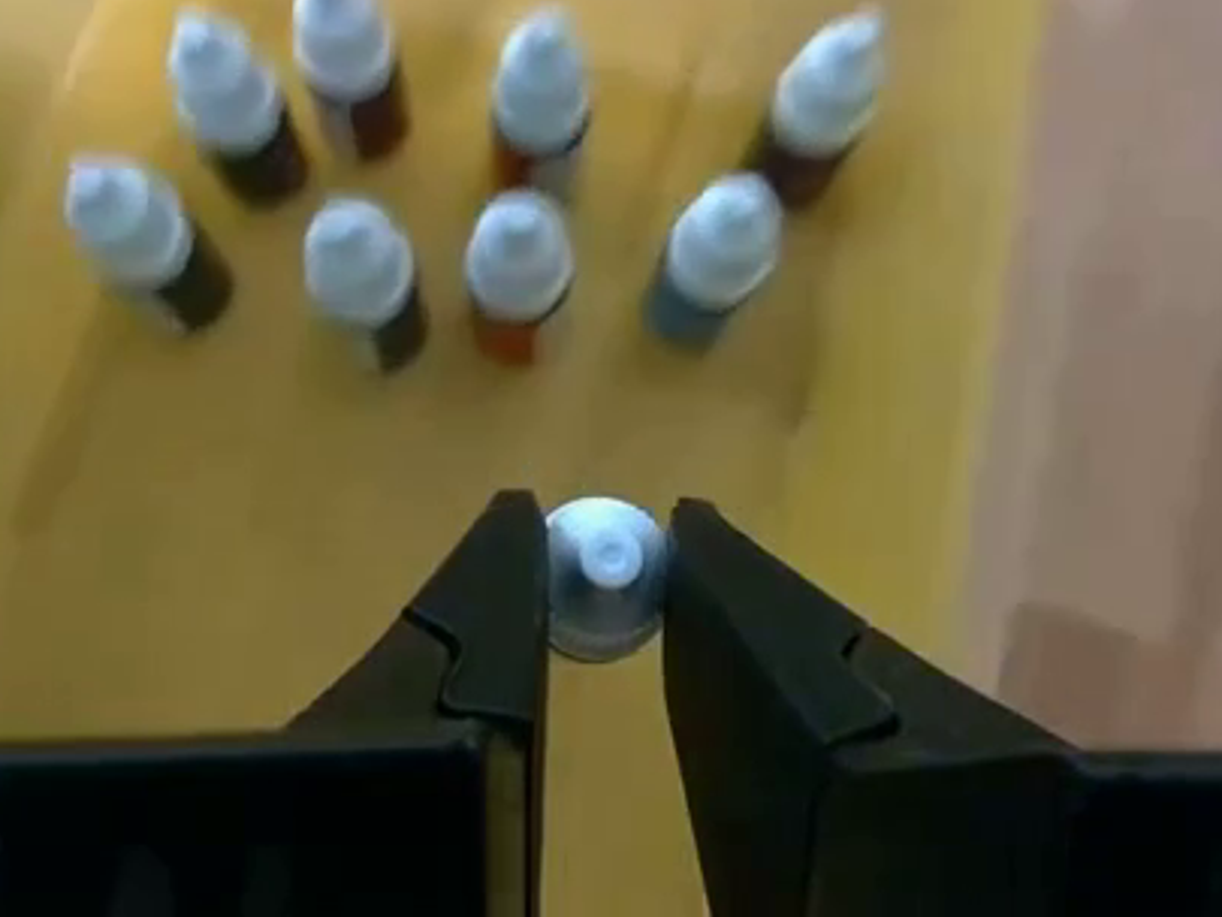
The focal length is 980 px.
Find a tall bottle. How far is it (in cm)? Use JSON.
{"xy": [342, 31], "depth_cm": 16.8}
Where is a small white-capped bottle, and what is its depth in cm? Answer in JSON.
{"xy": [819, 119], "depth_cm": 17.3}
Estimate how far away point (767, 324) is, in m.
0.20
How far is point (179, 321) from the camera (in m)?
0.19
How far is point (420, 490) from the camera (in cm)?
19.2
